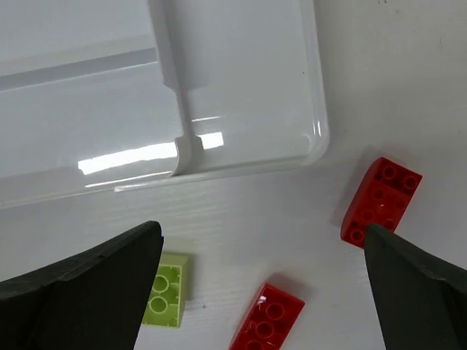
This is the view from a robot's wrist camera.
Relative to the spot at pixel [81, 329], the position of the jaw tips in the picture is higher.
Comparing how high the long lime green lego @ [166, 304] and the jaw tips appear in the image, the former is lower.
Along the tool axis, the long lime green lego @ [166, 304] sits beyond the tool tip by 14 mm.
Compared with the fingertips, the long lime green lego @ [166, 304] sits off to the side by 71 mm left.
